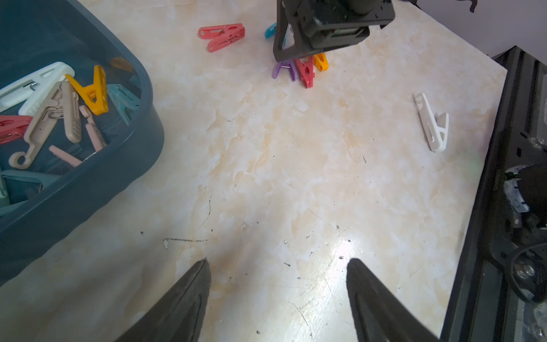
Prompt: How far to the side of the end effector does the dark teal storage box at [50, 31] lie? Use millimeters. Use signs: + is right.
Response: -199

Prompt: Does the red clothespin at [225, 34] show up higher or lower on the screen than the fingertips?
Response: Higher

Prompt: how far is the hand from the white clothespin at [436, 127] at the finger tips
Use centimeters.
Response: 27.2

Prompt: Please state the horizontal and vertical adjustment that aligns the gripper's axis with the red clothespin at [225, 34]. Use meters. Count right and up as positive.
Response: -0.060, 0.115

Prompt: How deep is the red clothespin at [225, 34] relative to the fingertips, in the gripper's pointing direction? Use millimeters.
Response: 214

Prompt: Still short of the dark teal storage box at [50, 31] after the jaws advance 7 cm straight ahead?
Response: Yes

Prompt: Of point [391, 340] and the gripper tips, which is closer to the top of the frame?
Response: The gripper tips

